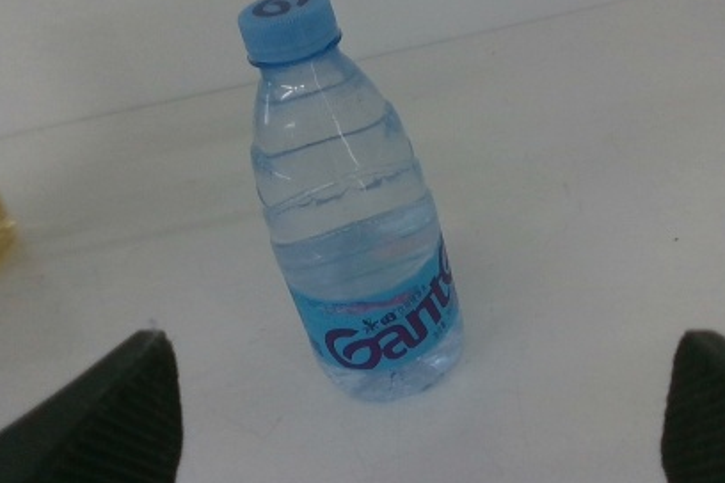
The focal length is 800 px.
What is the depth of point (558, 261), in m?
0.377
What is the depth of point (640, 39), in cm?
56.2
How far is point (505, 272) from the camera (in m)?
0.378
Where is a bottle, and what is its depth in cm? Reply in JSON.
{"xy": [338, 178], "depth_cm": 27.8}
